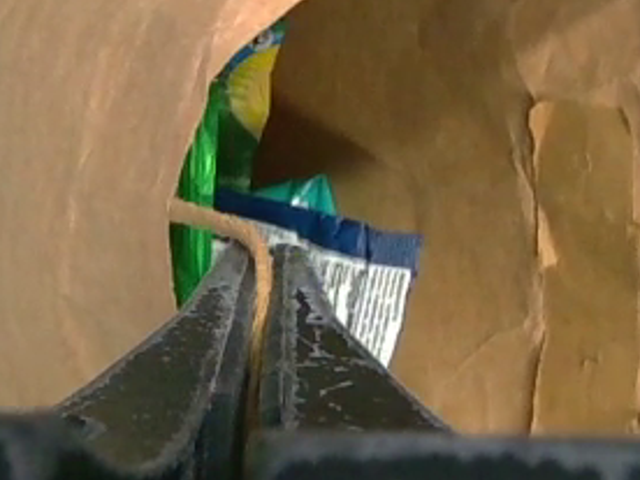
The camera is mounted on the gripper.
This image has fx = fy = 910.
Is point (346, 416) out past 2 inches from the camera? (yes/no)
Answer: Yes.
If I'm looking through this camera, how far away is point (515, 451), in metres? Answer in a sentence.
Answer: From where the picture was taken, point (515, 451) is about 0.035 metres away.
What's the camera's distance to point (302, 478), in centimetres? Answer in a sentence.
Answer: From the lens, point (302, 478) is about 3.4 centimetres away.
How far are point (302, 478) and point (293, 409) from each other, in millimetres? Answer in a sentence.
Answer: The real-world distance between point (302, 478) and point (293, 409) is approximately 48 millimetres.
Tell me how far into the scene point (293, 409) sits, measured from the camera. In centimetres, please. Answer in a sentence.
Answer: Relative to the camera, point (293, 409) sits at a depth of 8.2 centimetres.
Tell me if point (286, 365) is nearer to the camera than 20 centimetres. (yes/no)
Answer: Yes.
